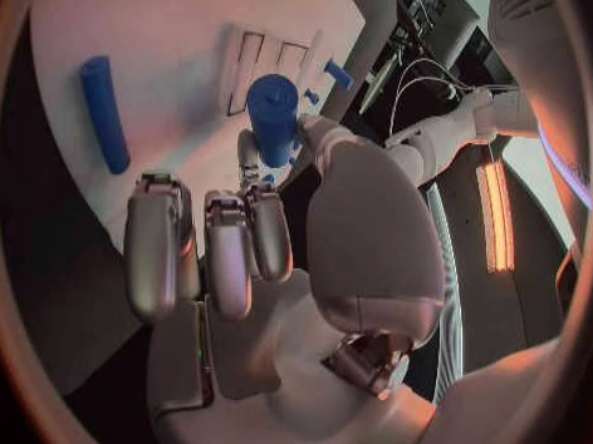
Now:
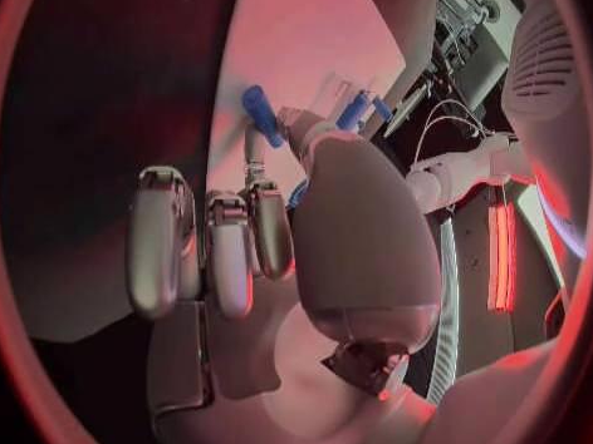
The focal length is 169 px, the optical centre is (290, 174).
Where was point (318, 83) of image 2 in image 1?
[210, 50]
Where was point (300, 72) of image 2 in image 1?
[163, 40]
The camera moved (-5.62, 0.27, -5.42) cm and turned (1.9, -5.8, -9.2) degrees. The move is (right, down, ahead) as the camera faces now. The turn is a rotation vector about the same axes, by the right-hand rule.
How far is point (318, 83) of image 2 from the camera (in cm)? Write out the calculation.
Match in image 1: (210, 50)
Lens distortion: too large to triangulate
Depth by eye ≈ 14.7 cm
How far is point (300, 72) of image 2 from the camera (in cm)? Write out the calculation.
Match in image 1: (163, 40)
Lens distortion: too large to triangulate
Depth by eye ≈ 12.2 cm
